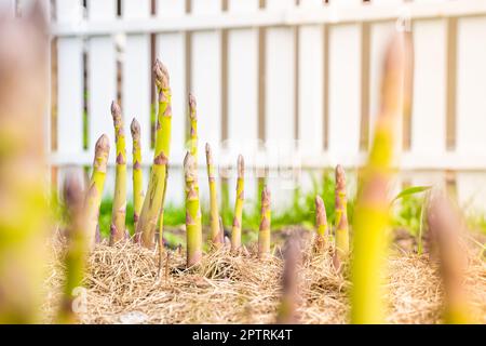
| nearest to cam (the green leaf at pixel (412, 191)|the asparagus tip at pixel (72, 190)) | asparagus tip |
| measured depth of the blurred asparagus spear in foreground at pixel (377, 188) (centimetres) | 62 |
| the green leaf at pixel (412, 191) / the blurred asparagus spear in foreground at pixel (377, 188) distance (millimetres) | 565 |
